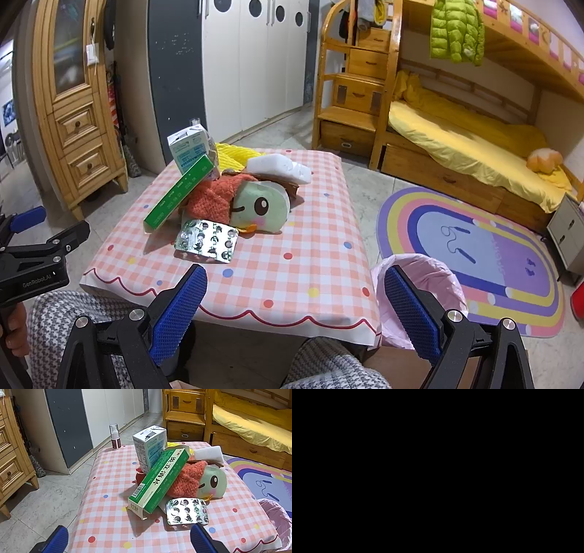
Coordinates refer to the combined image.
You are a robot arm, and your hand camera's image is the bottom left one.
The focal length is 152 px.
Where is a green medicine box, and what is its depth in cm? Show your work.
Location: (157, 481)
Edges: (134, 513), (183, 448)
Apparent size = √((183 − 134)² + (513 − 448)²) = 81 px
Actual size ≈ 15.6 cm
Distance from the camera = focal length × actual size ÷ apparent size = 152 × 15.6 ÷ 81 = 29.3 cm
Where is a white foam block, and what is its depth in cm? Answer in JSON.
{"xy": [208, 453], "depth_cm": 31.2}
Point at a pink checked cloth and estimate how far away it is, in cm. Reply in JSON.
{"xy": [110, 528], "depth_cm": 29.6}
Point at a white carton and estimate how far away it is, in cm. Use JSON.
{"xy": [149, 447], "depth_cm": 30.0}
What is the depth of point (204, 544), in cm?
8.3
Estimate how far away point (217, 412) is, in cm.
114.9
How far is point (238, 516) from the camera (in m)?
0.271
